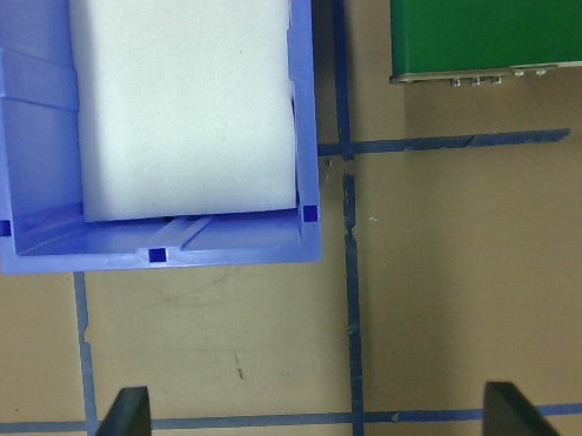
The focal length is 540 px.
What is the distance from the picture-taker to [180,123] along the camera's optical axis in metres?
0.422

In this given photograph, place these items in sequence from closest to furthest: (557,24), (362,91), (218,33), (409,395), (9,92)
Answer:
(9,92)
(557,24)
(218,33)
(362,91)
(409,395)

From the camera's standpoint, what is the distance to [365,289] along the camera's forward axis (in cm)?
47.4

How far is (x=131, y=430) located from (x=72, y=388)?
0.416 m

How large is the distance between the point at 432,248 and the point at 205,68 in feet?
0.787

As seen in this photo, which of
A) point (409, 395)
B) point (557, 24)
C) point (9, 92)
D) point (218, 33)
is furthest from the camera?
point (409, 395)

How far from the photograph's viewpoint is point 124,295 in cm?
47.8

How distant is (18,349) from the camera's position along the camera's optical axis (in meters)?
0.487

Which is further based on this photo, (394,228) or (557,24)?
(394,228)

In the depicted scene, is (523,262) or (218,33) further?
(523,262)

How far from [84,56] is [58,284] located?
20.1 centimetres

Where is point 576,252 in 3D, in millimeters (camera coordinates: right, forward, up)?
(239, 466, -28)

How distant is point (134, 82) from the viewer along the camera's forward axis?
41.9cm

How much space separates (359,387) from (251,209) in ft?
0.620

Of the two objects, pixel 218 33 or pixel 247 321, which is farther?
pixel 247 321

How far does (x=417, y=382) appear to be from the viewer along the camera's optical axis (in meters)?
0.484

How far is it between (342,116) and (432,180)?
0.302 ft

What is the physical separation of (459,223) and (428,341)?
105mm

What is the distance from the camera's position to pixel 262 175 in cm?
42.7

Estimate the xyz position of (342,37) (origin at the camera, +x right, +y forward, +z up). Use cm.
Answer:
(4.3, 44.5, 14.9)

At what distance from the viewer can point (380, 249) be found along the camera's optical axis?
46.9 centimetres

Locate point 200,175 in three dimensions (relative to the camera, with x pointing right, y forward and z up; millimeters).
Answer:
(-71, 426, 33)

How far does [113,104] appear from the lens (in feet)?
1.379
